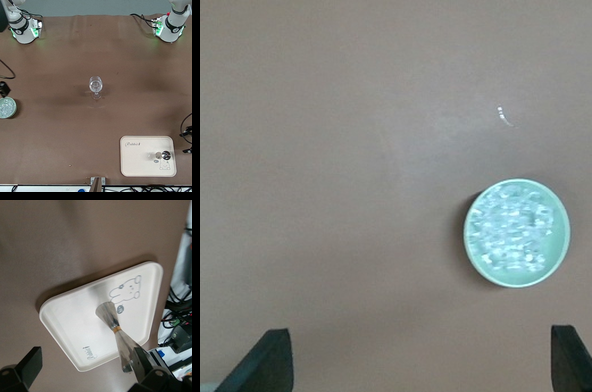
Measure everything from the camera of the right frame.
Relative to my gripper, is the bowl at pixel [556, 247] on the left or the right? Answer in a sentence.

To center on the bowl at pixel [556, 247], the arm must translate right.

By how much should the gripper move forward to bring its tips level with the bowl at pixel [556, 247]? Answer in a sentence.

For the fingertips to be even with the bowl at pixel [556, 247], the arm must advance 393 mm.

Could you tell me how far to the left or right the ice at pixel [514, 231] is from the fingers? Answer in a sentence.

The sideways correction needed to align the end effector with the ice at pixel [514, 231] is 95 mm right.

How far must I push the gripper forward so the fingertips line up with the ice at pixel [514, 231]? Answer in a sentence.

The gripper's remaining advance to be level with the ice at pixel [514, 231] is 399 mm.

